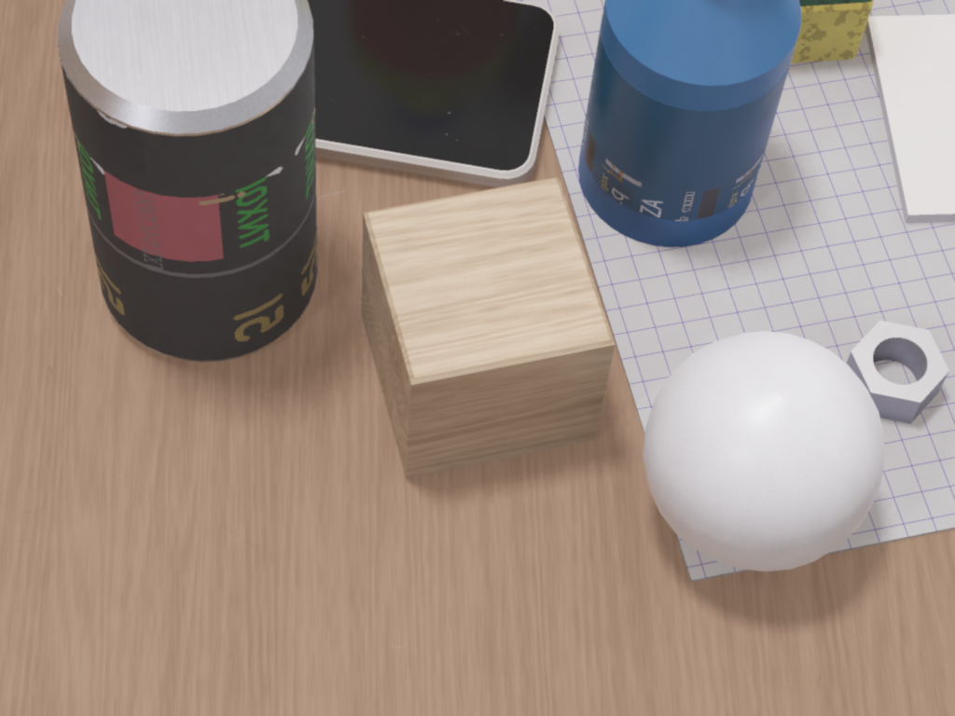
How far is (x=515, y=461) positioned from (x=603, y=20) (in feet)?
0.430

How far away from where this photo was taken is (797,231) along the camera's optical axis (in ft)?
2.230

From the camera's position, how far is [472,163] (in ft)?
2.217

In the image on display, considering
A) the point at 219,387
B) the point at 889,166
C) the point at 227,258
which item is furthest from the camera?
the point at 889,166

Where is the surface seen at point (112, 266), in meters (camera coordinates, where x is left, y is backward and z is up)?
(0.104, -0.615, 0.026)

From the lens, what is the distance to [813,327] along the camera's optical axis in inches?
26.06

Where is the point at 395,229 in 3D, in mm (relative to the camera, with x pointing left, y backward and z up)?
(23, -604, 36)

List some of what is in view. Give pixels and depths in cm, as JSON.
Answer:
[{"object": "nut", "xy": [907, 353], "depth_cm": 65.1}, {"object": "block", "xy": [484, 325], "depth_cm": 59.0}]

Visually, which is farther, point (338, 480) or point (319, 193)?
point (319, 193)

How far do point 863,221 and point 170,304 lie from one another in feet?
0.731

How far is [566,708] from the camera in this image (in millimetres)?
596

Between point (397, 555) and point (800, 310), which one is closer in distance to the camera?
point (397, 555)

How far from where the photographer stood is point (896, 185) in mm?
691

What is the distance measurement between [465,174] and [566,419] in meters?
0.098

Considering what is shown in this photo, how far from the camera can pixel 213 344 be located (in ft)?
2.074

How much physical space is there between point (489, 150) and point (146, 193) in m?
0.145

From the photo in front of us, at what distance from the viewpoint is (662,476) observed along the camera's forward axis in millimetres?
586

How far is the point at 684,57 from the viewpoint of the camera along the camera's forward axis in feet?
1.969
